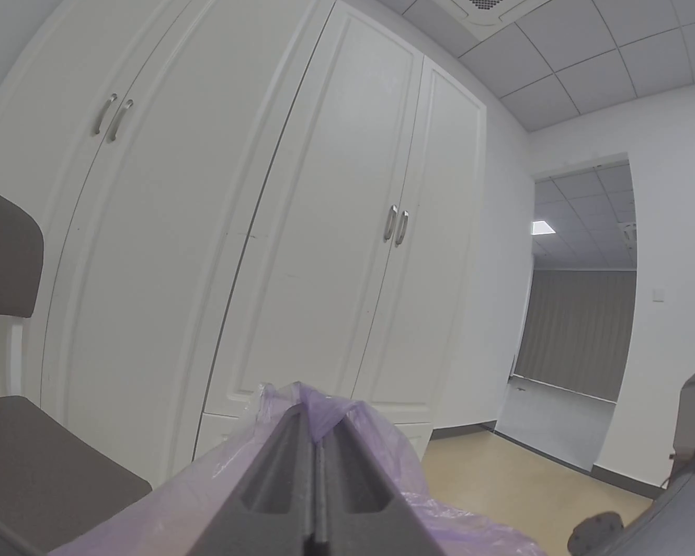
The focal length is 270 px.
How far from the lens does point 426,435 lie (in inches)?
35.67

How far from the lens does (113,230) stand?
443 mm

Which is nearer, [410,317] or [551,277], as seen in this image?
[410,317]

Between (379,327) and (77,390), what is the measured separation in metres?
0.802

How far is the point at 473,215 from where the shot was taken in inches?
39.06

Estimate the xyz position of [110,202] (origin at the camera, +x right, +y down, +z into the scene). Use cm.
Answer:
(-50.3, -16.2, 43.5)

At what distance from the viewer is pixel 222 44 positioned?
0.522 meters

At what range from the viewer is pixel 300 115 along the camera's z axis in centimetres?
64.1

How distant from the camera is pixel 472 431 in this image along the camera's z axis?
204.3cm

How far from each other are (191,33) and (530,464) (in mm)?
2817

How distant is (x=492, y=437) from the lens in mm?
2011

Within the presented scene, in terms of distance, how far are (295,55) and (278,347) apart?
80.8 cm

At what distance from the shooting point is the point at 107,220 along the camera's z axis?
0.436 m

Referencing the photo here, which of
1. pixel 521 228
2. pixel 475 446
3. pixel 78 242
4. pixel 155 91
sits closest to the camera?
pixel 78 242

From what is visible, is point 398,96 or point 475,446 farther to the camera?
point 475,446

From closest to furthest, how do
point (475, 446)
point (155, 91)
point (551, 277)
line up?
point (155, 91) → point (475, 446) → point (551, 277)

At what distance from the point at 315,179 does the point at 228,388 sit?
0.567 m

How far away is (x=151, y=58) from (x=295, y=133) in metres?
0.429

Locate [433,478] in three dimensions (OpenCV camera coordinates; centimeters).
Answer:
(48.8, 107.6, 124.8)

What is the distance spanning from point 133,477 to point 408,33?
2658mm

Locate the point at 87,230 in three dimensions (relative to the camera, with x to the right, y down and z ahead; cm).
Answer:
(-54.9, -9.9, 41.2)

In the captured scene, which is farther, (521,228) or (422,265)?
(521,228)

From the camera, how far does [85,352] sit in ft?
1.369
